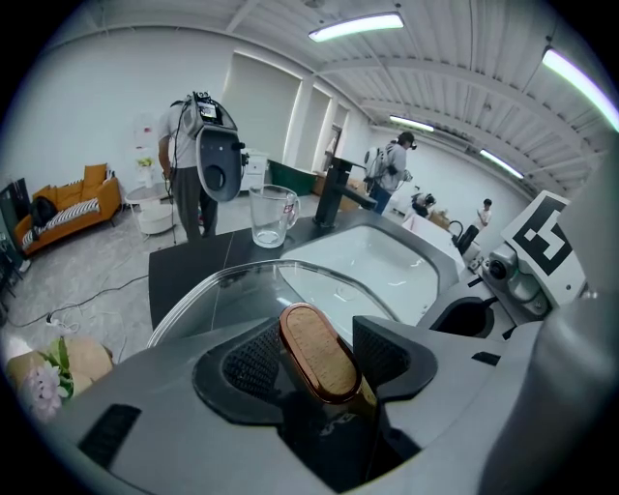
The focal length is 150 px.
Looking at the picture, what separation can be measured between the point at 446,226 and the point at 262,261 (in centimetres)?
469.0

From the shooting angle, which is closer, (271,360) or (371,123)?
(271,360)

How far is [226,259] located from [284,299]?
0.378ft

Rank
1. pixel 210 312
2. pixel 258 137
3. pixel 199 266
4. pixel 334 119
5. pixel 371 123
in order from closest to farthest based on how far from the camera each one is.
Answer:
pixel 210 312 < pixel 199 266 < pixel 258 137 < pixel 334 119 < pixel 371 123

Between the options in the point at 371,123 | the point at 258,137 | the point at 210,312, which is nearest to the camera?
the point at 210,312

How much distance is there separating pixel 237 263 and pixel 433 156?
529.2 centimetres

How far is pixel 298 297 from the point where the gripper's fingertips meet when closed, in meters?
0.091

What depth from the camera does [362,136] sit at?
12.903 feet

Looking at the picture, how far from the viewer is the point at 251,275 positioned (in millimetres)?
198

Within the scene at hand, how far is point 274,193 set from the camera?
262mm

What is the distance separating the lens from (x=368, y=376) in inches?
2.59

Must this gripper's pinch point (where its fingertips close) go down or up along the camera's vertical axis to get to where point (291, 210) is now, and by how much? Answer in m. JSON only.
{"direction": "up", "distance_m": 0.115}

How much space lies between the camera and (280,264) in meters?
0.226

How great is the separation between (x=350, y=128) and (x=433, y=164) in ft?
8.709

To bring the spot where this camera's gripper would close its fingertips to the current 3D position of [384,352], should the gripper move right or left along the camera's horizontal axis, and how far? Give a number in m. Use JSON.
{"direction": "right", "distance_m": 0.025}

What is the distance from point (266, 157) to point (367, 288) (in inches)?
105.04

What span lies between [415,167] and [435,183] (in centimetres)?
75.7

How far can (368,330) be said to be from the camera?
2.79 inches

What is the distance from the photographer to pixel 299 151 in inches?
123.25

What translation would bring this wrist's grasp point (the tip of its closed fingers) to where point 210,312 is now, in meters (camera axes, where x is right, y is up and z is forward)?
(-0.125, -0.022, 0.028)

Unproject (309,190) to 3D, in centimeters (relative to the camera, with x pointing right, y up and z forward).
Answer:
(-10.3, 127.1, 322.3)

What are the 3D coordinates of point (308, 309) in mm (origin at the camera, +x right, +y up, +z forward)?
(-4, -47, 103)

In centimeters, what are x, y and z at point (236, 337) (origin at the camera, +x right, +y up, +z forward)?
(-3.8, -4.5, 6.0)

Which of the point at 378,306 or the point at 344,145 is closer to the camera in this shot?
the point at 378,306

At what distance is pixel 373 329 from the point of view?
0.068 m

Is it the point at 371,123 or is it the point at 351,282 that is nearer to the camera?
the point at 351,282

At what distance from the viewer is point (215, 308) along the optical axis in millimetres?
144
